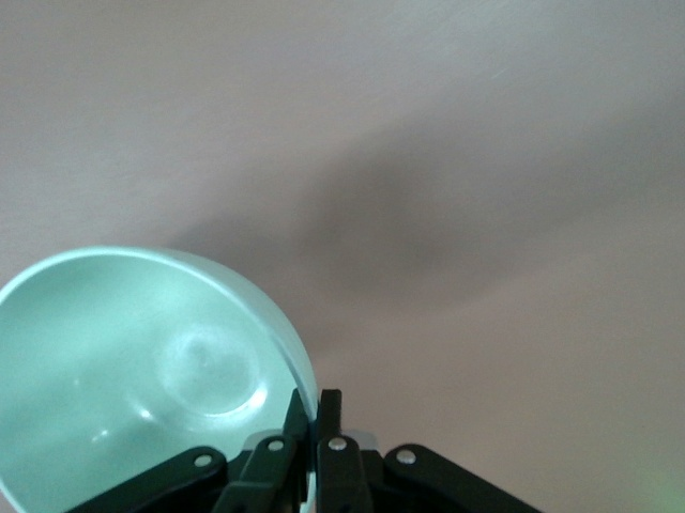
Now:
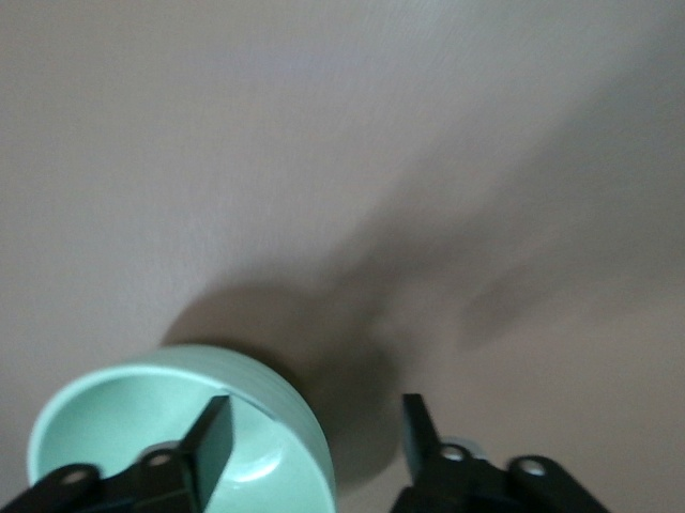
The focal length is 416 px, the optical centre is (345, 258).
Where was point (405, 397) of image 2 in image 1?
on the gripper
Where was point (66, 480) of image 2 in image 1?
on the gripper
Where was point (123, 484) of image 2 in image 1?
on the gripper
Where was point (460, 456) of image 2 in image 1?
on the gripper
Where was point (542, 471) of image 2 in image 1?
on the gripper
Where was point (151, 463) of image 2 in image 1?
on the gripper
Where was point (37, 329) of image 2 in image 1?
out of view
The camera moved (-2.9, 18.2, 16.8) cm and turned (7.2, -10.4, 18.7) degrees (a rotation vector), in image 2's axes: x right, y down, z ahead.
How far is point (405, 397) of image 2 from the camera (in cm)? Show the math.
In image 1: it moves with the camera, so can't triangulate
Estimated depth ≈ 15.1 cm
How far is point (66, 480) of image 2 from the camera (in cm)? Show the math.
In image 1: it moves with the camera, so can't triangulate
Estimated depth ≈ 10.0 cm
